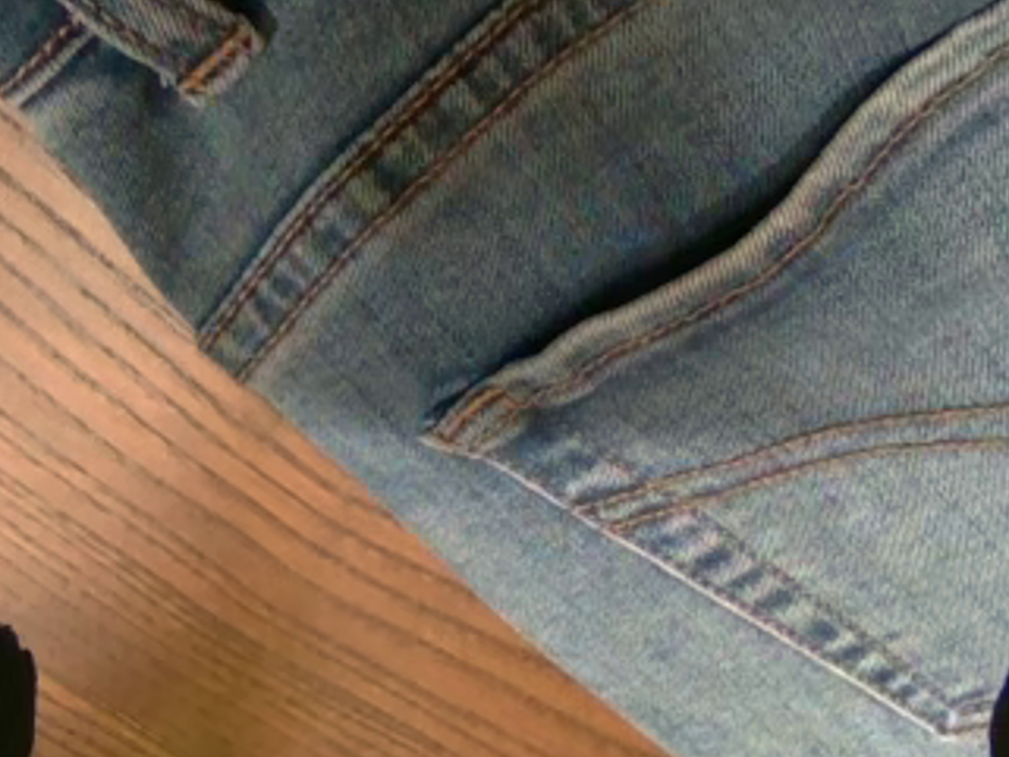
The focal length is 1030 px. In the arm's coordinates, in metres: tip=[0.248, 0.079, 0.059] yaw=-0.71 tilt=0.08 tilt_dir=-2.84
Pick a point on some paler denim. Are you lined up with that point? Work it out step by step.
Paler denim: pixel (815, 161)
Spot straight below the gripper: (535, 356)
Offset right in the image ≈ 0.036 m
Offset up in the image ≈ 0.029 m
Image right, in the arm's axes = (cos(yaw), sin(yaw)) = (cos(-0.71), sin(-0.71)) = (0.758, -0.652)
Image up, in the arm's axes = (-sin(yaw), cos(yaw)) = (0.652, 0.758)
Move = offset right * image right + offset up * image up = 0.036 * (0.758, -0.652) + 0.029 * (0.652, 0.758) = (0.046, -0.001) m
New position = tip + move = (0.248, 0.079) + (0.046, -0.001) = (0.294, 0.078) m
Length of the move = sqrt(0.046^2 + (-0.001)^2) = 0.046 m
Lined up (within 0.02 m)? 0.046 >= 0.02, so no
